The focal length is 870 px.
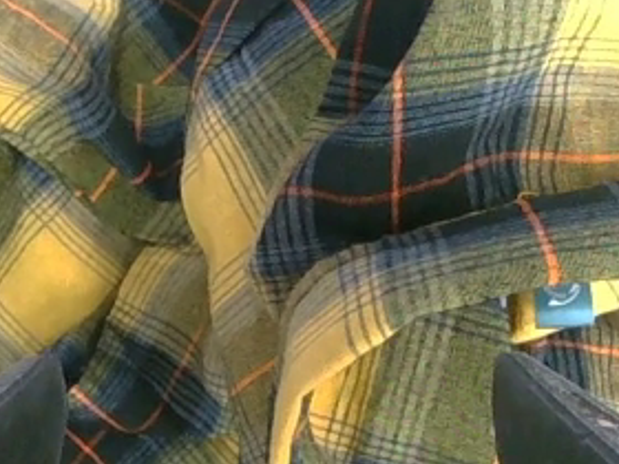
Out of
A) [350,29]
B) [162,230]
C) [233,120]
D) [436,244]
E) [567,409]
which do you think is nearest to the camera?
[567,409]

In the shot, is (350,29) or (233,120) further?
(233,120)

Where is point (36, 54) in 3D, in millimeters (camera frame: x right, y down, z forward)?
(-86, -56, 271)

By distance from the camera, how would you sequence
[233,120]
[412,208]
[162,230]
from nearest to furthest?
[412,208] → [233,120] → [162,230]

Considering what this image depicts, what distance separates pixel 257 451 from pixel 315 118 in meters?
0.103

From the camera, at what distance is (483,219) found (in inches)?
7.85

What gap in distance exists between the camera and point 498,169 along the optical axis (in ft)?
0.730

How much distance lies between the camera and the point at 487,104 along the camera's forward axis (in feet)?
0.681

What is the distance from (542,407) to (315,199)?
106mm

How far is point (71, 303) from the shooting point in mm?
330

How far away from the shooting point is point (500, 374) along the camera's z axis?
0.142 meters

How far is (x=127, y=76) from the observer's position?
13.39 inches

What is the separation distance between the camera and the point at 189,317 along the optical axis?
1.085ft

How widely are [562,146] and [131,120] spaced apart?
16.9 cm

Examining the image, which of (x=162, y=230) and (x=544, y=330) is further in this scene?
(x=162, y=230)

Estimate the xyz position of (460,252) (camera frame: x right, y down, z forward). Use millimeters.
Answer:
(33, 5, 188)

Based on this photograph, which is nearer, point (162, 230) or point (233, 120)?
point (233, 120)

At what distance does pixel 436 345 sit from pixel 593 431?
0.129 metres

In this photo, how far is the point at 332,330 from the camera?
0.618 ft

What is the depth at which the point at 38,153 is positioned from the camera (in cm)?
31.0

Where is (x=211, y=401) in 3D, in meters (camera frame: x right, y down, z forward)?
(-0.038, 0.065, 0.327)

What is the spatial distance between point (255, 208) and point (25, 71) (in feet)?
0.285

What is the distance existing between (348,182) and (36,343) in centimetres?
16.8
